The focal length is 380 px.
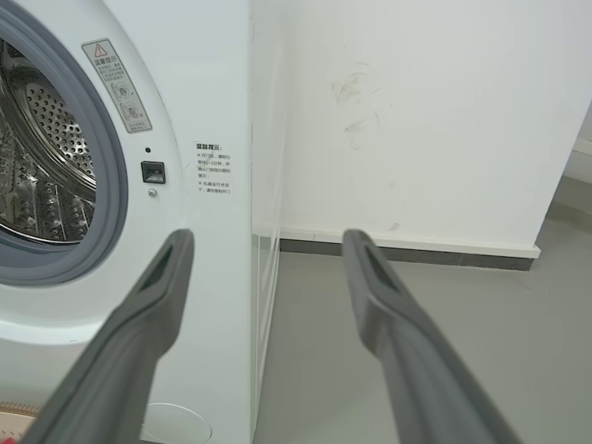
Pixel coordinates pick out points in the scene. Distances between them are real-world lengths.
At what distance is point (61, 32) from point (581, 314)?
114.3 cm

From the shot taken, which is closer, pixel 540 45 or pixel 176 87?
pixel 176 87

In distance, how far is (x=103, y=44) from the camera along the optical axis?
11.92 inches

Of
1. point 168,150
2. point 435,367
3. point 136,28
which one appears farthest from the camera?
point 168,150

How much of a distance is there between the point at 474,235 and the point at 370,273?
103.0 cm

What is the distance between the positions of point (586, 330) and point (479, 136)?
0.499m

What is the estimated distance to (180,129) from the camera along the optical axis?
317mm

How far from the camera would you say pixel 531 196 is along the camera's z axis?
96.2 centimetres

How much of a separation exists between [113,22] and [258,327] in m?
0.395

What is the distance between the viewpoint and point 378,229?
1040 mm

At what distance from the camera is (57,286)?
447 millimetres

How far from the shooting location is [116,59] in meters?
0.309

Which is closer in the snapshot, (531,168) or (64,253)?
(64,253)

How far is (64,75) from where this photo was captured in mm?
316

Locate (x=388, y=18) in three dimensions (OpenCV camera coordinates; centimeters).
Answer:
(18.9, -42.3, 79.2)

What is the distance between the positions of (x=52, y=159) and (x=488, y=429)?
2.841 ft

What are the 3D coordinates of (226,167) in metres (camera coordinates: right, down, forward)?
(-0.063, -0.049, 0.333)

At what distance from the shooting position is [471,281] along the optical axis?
1024 mm

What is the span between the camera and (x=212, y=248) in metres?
0.376

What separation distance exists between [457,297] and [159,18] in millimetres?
916

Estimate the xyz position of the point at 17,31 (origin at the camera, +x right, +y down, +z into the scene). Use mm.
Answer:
(-239, -165, 297)

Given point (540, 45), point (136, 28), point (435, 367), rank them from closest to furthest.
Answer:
point (435, 367) < point (136, 28) < point (540, 45)

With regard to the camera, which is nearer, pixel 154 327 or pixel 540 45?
pixel 154 327
